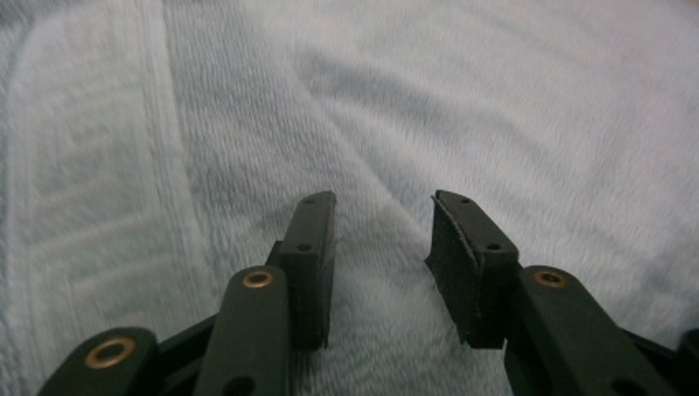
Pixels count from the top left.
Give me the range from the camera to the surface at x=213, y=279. 4.0 in.
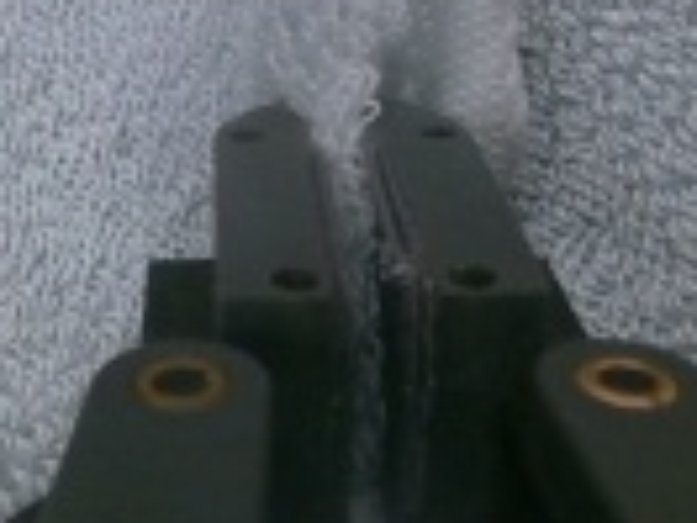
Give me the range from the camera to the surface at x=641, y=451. 2.6 in.
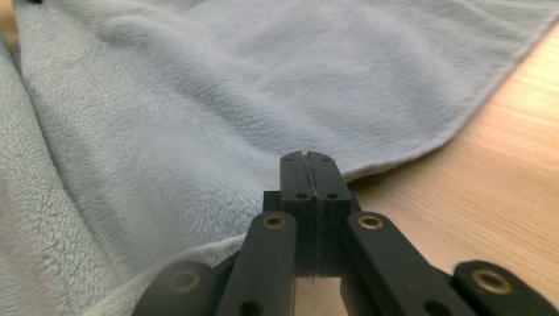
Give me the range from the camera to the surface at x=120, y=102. 8.2 in.
